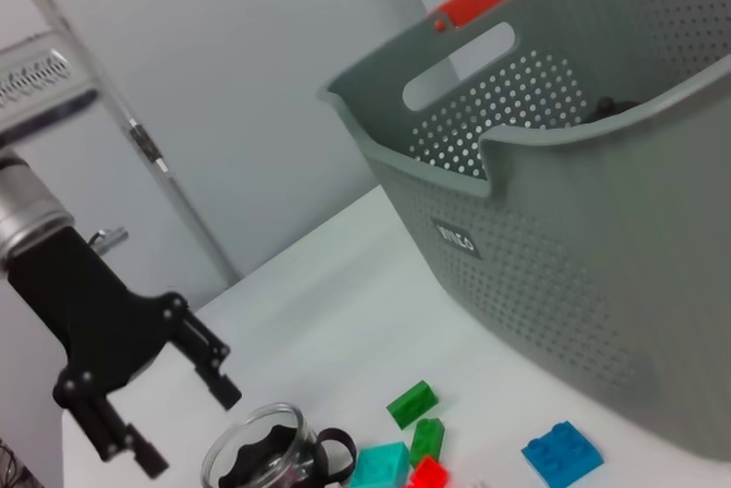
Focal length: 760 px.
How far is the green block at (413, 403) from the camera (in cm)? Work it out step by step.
True span ≈ 3.0 cm
Endpoints: (394, 418), (431, 389)
Span in pixels = √((431 − 394)² + (418 − 389)²) = 47 px
Distance from the camera = focal length × true span ÷ span in pixels = 760 × 3.0 ÷ 47 = 48.5 cm
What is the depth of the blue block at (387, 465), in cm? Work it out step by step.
True span ≈ 3.3 cm
Endpoints: (357, 465), (408, 465)
Span in pixels = 408 − 357 = 51 px
Distance from the camera = focal length × true span ÷ span in pixels = 760 × 3.3 ÷ 51 = 49.2 cm
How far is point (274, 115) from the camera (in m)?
0.859
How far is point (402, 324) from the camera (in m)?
0.604
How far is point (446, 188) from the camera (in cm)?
40.8
